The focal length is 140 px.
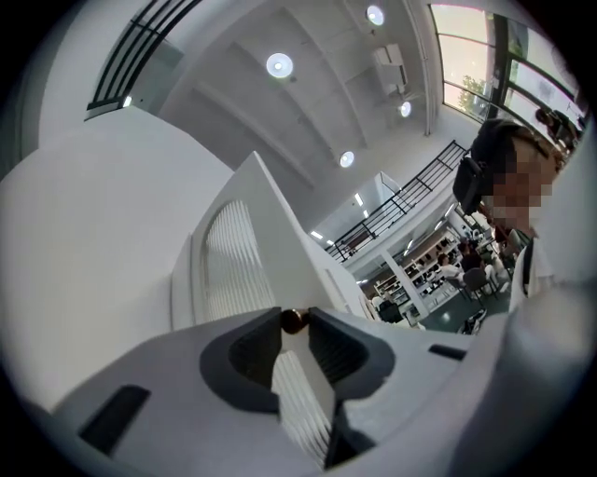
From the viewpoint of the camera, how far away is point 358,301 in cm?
207.0

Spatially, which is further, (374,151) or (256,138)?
(374,151)

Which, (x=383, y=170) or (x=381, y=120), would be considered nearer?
(x=381, y=120)

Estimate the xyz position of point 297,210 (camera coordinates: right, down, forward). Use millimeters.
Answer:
(-45, -1302, 6260)

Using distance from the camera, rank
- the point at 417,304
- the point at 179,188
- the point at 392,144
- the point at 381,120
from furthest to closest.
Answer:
the point at 392,144 → the point at 381,120 → the point at 417,304 → the point at 179,188

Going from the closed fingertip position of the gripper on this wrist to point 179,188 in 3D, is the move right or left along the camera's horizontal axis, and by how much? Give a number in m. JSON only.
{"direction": "left", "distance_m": 0.784}

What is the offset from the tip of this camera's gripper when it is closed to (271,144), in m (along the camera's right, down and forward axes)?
(-0.853, -3.099, 3.901)

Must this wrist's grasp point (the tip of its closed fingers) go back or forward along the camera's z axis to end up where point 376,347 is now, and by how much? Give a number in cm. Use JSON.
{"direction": "back", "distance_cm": 5.8}

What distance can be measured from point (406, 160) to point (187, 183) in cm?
711.4

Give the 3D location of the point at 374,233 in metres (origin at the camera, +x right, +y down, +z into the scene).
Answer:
(2.719, -0.194, 4.644)

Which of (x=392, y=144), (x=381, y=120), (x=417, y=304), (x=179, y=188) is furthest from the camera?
(x=392, y=144)

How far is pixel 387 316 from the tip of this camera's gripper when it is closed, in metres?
3.994

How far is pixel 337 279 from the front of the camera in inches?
76.21

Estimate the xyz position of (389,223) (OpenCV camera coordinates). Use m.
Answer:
(3.373, -0.581, 4.650)

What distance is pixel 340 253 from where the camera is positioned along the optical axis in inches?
201.75

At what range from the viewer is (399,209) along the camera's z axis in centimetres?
428.0

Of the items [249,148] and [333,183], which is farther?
[333,183]

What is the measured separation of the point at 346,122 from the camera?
4007 millimetres

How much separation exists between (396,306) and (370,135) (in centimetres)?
610.5

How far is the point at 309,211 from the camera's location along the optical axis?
6.438 m

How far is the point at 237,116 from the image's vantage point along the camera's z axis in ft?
9.705

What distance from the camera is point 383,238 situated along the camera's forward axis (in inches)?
166.26

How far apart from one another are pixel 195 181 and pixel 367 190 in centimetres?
681.1

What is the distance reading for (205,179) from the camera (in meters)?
1.036

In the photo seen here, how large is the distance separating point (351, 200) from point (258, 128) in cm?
470.0

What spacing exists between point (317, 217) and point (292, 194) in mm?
1743

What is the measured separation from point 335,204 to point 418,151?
446.7 centimetres
